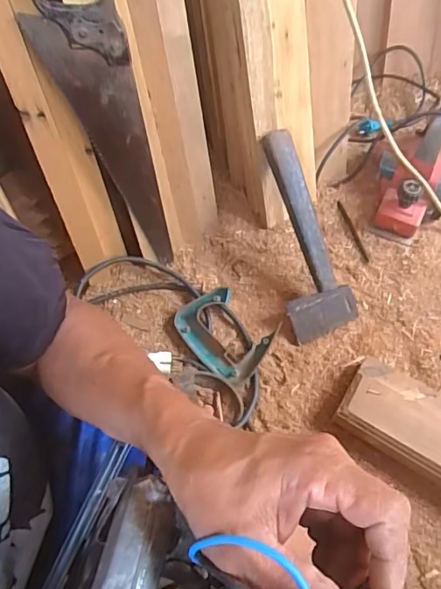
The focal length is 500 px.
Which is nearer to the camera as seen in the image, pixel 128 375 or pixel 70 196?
pixel 128 375

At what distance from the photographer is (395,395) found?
745 mm

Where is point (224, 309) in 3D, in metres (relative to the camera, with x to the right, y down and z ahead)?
(0.007, 0.024, 0.855)

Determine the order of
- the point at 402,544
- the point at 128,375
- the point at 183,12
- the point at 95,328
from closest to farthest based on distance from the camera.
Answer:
the point at 402,544 → the point at 128,375 → the point at 95,328 → the point at 183,12

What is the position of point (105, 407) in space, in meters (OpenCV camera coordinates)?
(-0.082, 0.080, 0.364)

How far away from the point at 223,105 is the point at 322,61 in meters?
0.182

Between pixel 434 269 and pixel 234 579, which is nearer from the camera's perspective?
pixel 234 579

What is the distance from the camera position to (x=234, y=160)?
0.916 metres

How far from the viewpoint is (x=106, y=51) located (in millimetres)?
595

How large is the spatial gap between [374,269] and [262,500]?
702 mm

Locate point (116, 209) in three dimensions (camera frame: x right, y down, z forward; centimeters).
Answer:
(-16.3, -13.5, 79.1)

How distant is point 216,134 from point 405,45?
47.9 cm

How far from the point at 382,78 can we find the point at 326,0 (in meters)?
0.395

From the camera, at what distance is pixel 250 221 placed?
3.041 ft

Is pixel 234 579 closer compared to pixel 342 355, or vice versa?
pixel 234 579

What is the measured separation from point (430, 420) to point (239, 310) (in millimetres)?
348

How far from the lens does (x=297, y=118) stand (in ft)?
2.630

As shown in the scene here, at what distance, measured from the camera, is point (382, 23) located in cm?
108.6

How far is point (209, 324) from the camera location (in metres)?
0.848

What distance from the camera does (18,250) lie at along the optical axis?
38.4cm

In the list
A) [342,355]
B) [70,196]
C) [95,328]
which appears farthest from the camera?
[342,355]

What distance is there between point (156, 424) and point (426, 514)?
1.900 feet

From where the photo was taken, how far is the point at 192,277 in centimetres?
86.9
